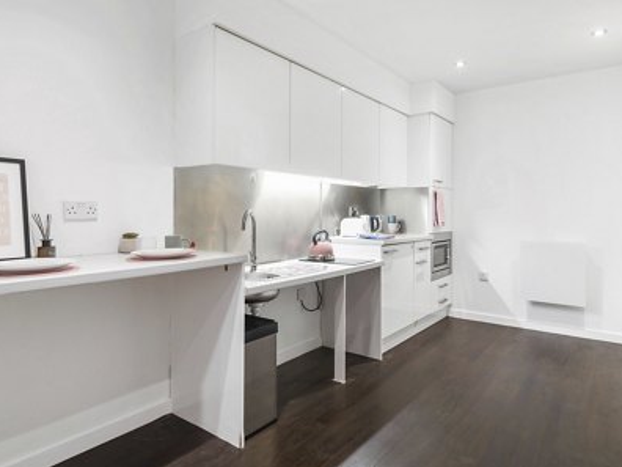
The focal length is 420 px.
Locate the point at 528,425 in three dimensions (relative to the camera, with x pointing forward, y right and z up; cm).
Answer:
(244, 123, -108)

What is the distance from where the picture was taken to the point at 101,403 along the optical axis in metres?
2.23

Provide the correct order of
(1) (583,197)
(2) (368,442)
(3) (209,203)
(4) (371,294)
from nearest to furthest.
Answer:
(2) (368,442)
(3) (209,203)
(4) (371,294)
(1) (583,197)

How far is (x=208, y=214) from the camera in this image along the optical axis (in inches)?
107

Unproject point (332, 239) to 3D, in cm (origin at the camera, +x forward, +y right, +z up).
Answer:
(364, 18, -5)

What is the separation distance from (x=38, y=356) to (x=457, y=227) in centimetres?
409

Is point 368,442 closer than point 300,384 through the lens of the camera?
Yes

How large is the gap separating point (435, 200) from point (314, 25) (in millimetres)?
2170

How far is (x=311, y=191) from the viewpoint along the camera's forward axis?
3627 millimetres

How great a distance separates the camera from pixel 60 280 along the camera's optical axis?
151 cm

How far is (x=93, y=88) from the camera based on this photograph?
84.3 inches

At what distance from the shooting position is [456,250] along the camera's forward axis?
477 cm

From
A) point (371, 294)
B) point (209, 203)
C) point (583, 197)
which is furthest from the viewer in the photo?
point (583, 197)

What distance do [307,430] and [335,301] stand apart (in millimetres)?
931

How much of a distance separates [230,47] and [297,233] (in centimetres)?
158

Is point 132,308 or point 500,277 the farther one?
point 500,277

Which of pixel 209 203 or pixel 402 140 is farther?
pixel 402 140

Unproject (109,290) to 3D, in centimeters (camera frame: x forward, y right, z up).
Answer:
(224, -106, -29)

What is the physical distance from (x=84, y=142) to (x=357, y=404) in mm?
2153

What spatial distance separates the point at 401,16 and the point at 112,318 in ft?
8.72

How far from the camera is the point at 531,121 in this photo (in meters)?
4.24

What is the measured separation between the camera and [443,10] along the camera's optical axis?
2778 millimetres

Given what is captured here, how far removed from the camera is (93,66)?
7.00 feet
